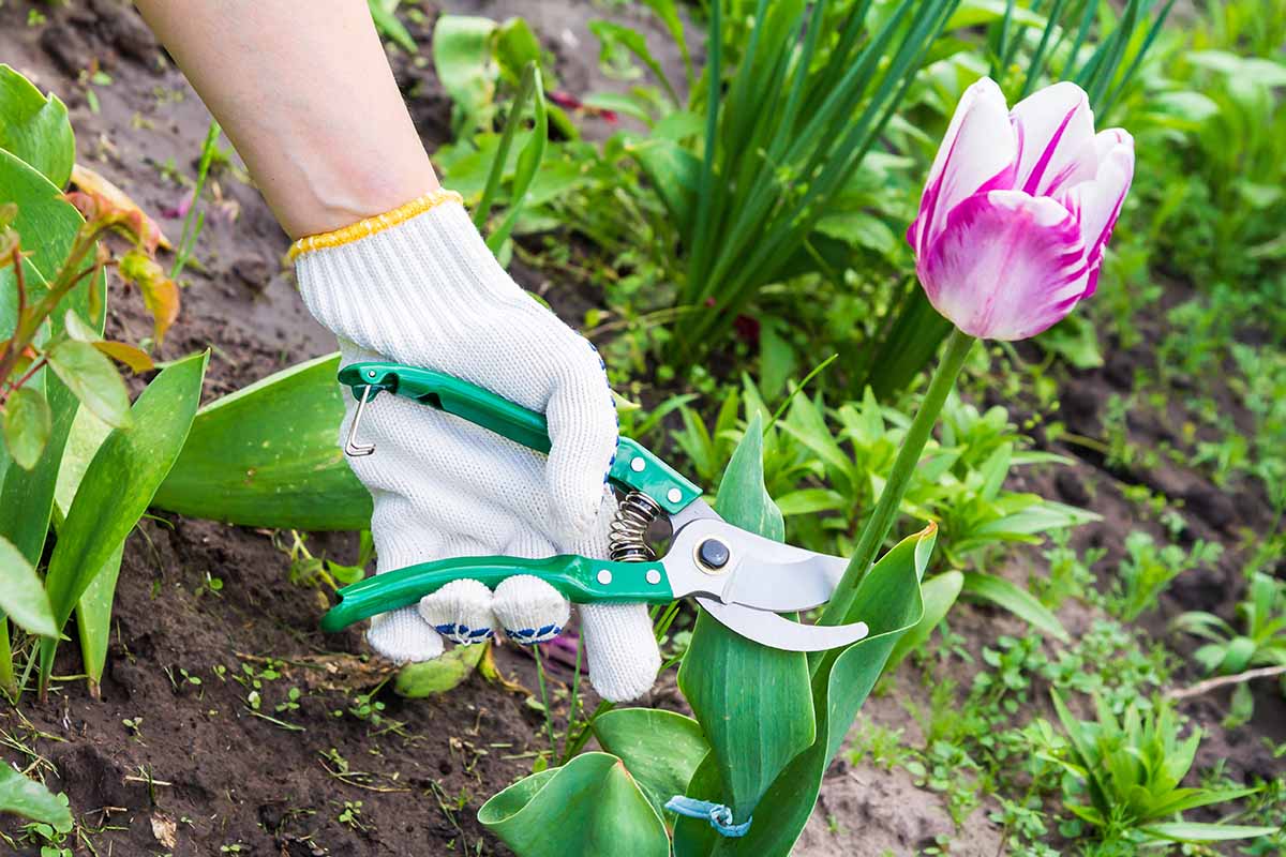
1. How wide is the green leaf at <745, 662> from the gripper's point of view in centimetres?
4.3
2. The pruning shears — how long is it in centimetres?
19.8
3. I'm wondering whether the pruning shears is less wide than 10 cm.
yes
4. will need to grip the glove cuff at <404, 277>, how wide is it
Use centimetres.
8.0
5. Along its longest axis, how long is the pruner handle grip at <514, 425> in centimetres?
14.0
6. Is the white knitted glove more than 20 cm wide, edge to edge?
no
